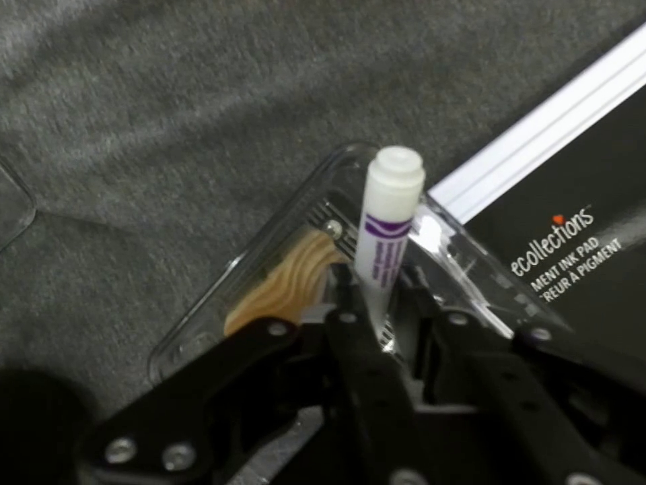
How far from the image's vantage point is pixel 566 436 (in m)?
0.082

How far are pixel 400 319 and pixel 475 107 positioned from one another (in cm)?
11.9

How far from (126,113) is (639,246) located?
23.8cm

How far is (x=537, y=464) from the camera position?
0.248 feet

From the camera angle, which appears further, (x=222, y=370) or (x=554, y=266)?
(x=554, y=266)

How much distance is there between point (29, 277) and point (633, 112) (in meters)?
0.282

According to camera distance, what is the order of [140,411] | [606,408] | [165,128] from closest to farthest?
[140,411]
[606,408]
[165,128]

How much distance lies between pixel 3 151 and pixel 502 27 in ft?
0.762

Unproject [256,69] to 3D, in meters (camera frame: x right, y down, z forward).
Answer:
(-0.030, -0.078, 0.221)

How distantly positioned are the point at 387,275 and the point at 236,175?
10.0 centimetres

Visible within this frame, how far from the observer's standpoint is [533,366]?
11.9 cm

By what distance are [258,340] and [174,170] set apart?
132mm

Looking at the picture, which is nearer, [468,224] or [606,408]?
[606,408]

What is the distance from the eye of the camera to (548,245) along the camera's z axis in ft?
0.746

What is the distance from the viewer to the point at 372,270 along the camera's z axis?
15.3 cm

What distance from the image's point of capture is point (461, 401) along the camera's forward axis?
0.353 ft

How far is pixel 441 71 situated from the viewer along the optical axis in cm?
22.7

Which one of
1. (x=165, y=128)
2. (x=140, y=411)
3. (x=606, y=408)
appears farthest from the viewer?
(x=165, y=128)

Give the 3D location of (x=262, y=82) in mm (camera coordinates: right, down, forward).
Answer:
(-28, -72, 221)

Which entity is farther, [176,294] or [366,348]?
[176,294]

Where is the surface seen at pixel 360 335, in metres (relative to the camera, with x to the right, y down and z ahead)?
(0.009, 0.022, 0.120)

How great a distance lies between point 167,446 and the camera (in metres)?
0.082

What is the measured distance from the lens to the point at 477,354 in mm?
108
